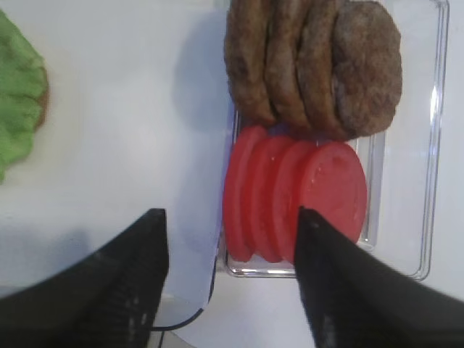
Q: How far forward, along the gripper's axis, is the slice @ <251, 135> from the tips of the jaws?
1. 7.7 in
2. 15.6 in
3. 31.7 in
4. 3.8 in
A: 4
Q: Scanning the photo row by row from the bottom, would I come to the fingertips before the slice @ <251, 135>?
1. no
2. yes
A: 2
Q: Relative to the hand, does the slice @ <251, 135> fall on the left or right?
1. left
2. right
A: 2
